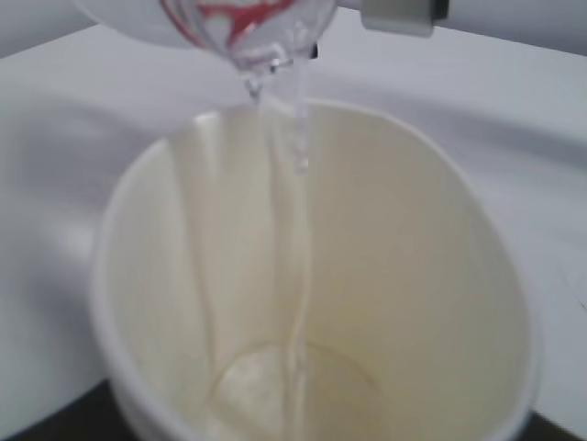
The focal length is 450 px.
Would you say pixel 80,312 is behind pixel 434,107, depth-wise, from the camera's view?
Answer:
no
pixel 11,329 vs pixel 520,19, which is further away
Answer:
pixel 520,19
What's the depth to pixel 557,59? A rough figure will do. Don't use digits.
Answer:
twenty-one inches
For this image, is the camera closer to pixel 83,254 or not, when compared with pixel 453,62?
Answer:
yes
